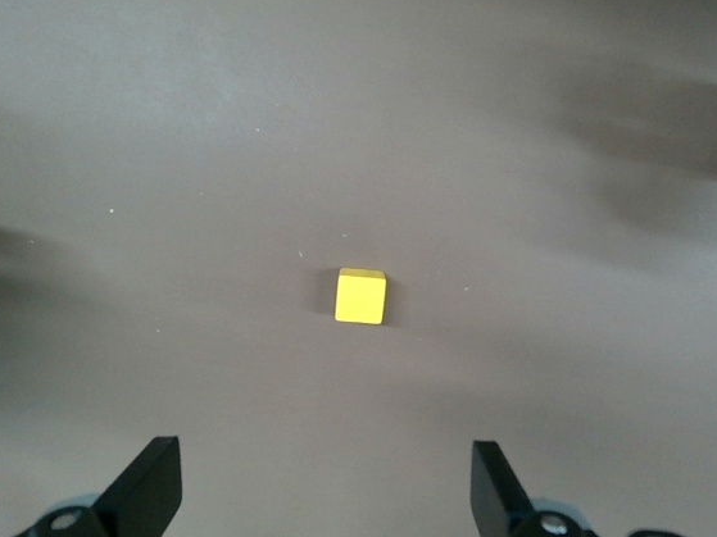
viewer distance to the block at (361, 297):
21 inches
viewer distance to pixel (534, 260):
22 inches
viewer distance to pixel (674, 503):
24 inches
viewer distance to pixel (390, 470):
24 inches
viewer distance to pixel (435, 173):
21 inches
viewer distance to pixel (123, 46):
21 inches
